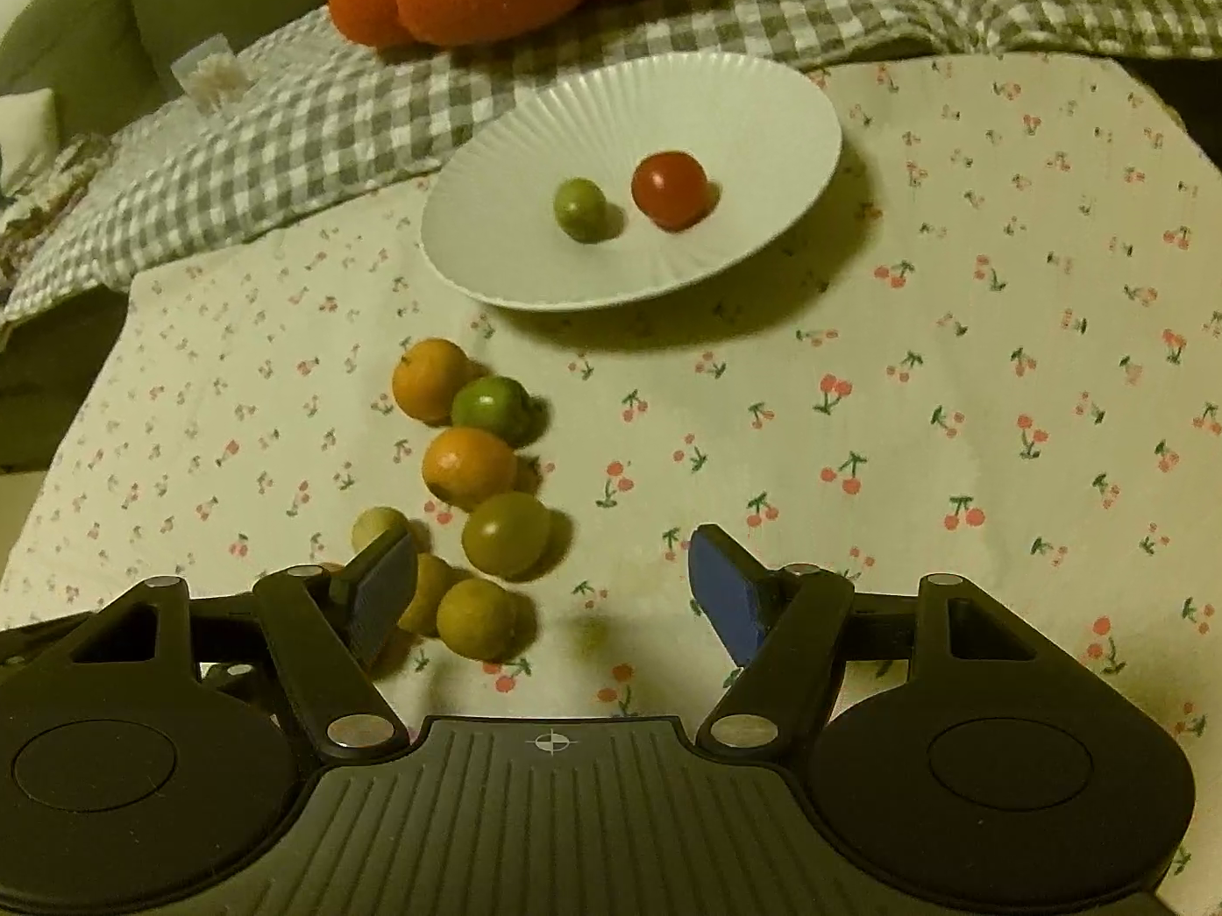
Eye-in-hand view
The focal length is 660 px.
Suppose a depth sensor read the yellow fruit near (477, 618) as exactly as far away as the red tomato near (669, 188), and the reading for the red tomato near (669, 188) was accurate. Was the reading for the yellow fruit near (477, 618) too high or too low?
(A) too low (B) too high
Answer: (B) too high
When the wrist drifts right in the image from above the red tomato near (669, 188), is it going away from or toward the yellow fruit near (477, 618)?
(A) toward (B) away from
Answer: (B) away from
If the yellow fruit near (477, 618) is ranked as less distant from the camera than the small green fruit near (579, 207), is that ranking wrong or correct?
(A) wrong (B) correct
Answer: (B) correct
